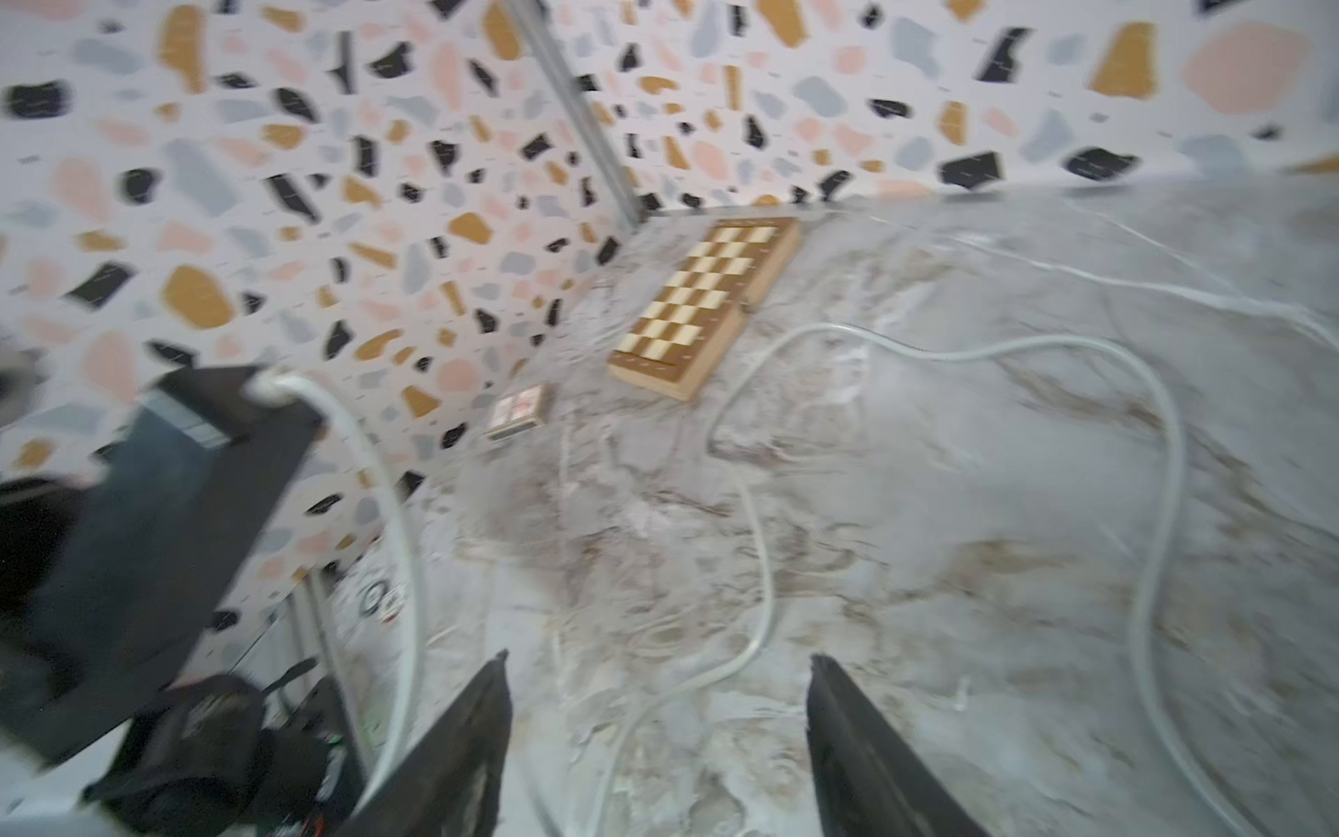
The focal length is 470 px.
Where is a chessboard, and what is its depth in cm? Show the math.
Pixel: (690, 323)
Opposite edges: (643, 386), (765, 218)
Span in the image = √((765 - 643)² + (386 - 218)²) = 208 px
Actual span ≈ 24.2 cm
Depth = focal length · actual span / span in the image = 470 · 24.2 / 208 = 54.7 cm
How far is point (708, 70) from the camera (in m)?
0.57
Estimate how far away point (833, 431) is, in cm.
37.9
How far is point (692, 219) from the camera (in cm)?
71.3
